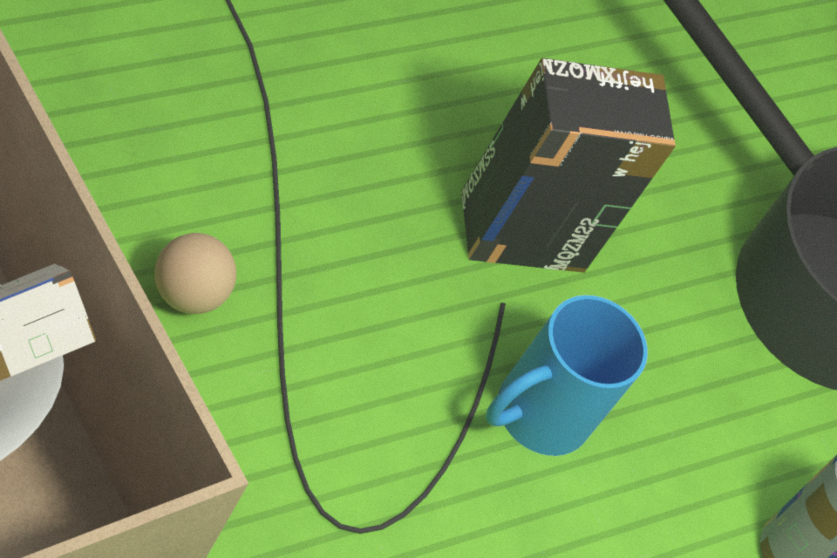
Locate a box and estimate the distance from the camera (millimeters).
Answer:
[567,166], 1556 millimeters

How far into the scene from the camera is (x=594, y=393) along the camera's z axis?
1511mm

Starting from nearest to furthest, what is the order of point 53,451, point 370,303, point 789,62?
point 53,451 → point 370,303 → point 789,62

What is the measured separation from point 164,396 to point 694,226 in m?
0.56

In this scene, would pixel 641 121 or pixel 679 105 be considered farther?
pixel 679 105

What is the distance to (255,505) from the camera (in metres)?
1.49

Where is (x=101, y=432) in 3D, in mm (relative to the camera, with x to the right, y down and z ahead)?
(-208, 101, 1451)

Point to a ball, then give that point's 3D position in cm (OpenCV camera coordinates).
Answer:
(195,273), at (-15.2, -0.4, 150.8)

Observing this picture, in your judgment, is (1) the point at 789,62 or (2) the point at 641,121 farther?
(1) the point at 789,62

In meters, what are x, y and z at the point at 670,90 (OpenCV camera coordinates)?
(0.207, -0.155, 1.812)

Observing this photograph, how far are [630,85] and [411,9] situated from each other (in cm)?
27.0

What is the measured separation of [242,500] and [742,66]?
52.5cm

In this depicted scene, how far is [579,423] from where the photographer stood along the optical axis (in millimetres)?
1546

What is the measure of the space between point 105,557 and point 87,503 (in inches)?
6.68

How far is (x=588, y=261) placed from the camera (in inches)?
65.73

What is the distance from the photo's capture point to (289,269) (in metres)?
1.60

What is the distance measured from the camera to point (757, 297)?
169.3cm

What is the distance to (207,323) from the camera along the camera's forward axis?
155.2 centimetres

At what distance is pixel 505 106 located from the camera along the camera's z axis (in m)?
1.75
